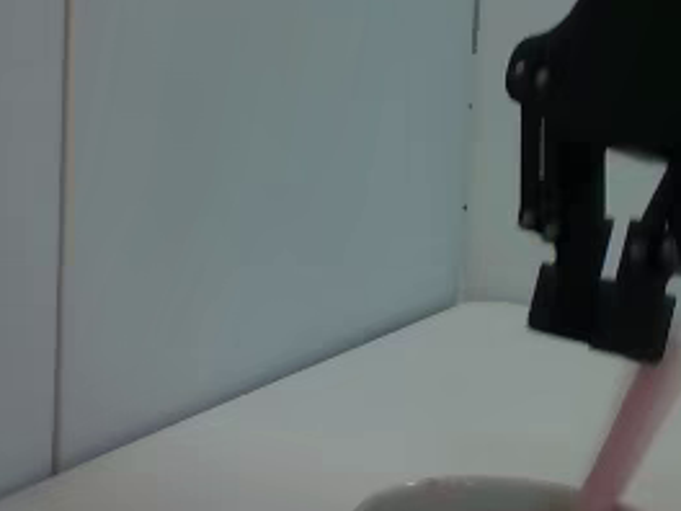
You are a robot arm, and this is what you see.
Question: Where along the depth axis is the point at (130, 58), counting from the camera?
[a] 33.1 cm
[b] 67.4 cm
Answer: [b] 67.4 cm

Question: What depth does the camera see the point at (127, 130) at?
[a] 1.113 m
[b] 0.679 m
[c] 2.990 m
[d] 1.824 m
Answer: [b] 0.679 m

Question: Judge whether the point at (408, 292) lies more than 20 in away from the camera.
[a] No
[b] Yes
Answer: [b] Yes

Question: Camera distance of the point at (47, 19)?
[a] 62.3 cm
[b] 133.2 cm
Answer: [a] 62.3 cm

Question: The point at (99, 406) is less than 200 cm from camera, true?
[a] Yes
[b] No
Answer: [a] Yes

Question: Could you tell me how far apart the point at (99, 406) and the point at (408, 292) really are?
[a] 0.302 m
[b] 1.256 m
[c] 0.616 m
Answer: [a] 0.302 m

